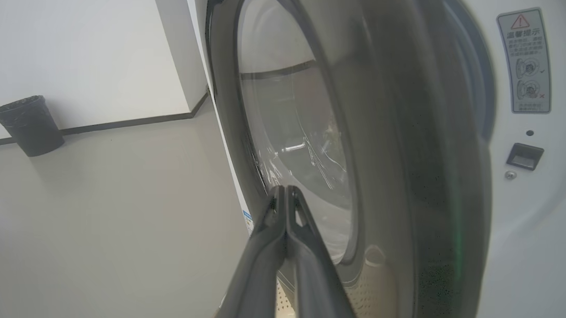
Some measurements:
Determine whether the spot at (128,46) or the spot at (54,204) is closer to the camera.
spot at (54,204)
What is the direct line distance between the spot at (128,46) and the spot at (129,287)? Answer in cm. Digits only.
113.8
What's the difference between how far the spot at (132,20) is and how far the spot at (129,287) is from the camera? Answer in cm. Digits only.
51.2
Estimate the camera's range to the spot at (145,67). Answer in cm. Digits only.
129.8
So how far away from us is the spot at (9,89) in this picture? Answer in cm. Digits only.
125.3
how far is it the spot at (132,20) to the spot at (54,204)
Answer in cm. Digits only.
90.2
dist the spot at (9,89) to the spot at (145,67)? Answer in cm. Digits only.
75.7
